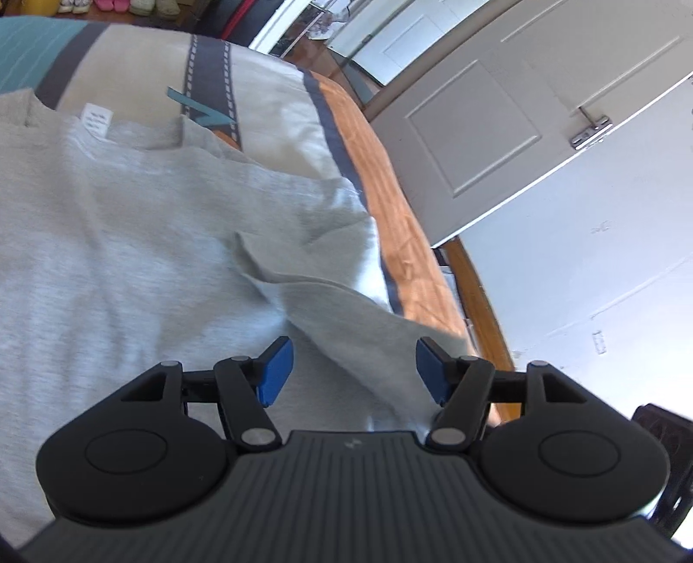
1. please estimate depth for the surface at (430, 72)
146.9 cm
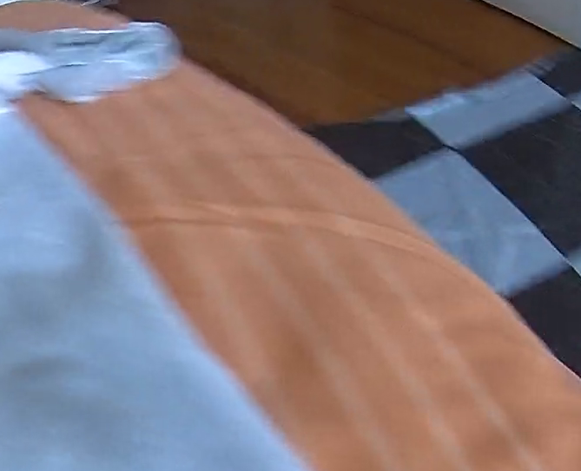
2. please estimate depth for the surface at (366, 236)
30.0 cm
